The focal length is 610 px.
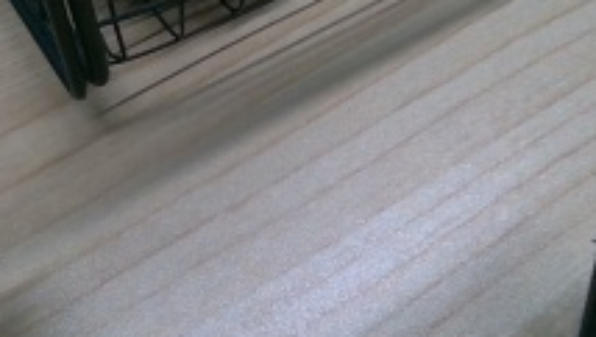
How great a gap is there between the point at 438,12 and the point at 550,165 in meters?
0.042

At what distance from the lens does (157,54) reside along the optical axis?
0.125 metres

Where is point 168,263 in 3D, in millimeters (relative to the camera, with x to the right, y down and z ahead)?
(-22, 16, 101)

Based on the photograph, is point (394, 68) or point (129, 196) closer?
point (129, 196)

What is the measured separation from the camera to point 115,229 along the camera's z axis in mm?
103

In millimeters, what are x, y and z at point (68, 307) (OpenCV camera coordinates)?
(-38, 23, 95)

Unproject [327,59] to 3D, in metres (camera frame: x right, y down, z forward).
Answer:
(0.005, -0.022, 0.129)

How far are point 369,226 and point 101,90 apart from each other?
0.059m

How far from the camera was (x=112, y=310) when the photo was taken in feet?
0.313

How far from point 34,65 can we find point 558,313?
0.108 metres

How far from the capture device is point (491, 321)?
0.102m

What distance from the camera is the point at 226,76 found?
124 mm

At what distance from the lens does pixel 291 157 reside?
11.5 centimetres

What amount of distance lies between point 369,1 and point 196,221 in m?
0.065

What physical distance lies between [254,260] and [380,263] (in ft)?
0.071

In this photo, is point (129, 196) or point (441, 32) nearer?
point (129, 196)

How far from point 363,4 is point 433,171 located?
44 mm

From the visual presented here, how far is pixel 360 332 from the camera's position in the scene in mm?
99

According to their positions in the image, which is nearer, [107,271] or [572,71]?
[107,271]

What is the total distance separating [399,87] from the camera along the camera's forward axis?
0.127 metres

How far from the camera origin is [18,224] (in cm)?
10.2
